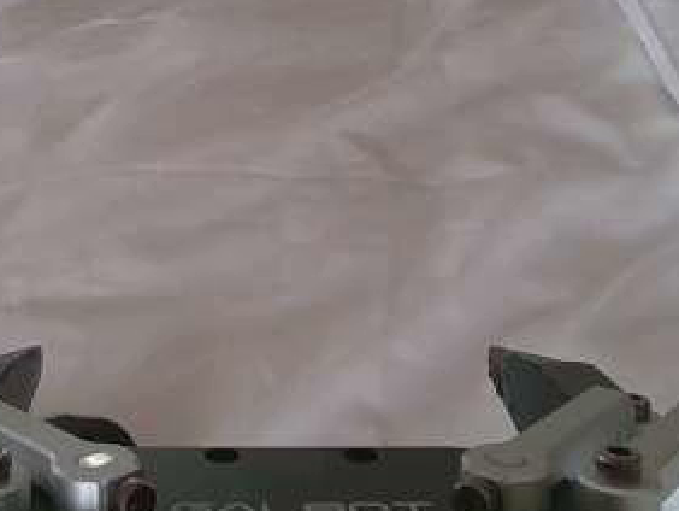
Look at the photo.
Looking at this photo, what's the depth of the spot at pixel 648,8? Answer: 79.0 centimetres
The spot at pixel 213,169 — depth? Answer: 67.7 centimetres
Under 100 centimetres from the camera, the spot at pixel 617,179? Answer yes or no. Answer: yes
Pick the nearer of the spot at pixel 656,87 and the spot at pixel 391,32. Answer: the spot at pixel 656,87
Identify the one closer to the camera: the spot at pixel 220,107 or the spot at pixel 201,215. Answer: the spot at pixel 201,215
